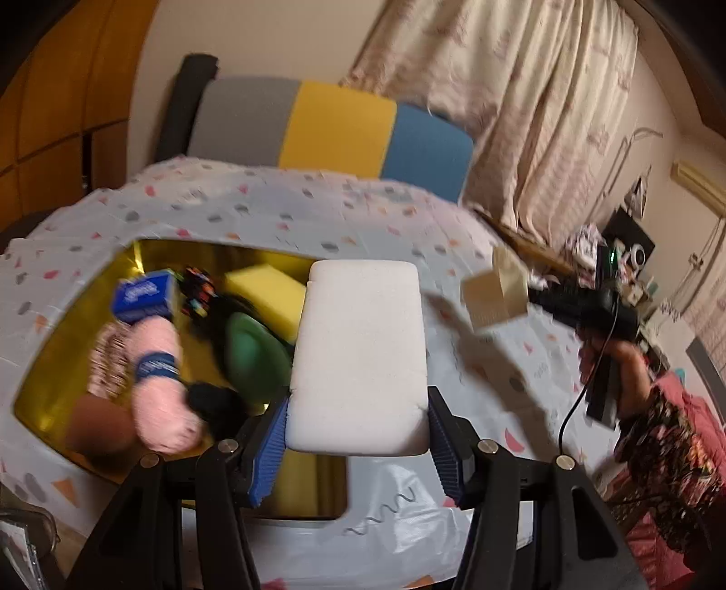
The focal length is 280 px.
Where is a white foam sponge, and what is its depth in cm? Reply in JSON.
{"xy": [361, 354], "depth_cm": 11.8}
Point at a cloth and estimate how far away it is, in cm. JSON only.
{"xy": [495, 295], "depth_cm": 35.4}
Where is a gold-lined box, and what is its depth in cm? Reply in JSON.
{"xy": [150, 254], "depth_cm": 28.6}
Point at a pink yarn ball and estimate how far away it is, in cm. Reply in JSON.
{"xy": [157, 381], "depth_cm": 16.1}
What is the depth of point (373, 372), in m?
0.113
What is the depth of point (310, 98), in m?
0.779
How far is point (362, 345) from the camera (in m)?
0.120
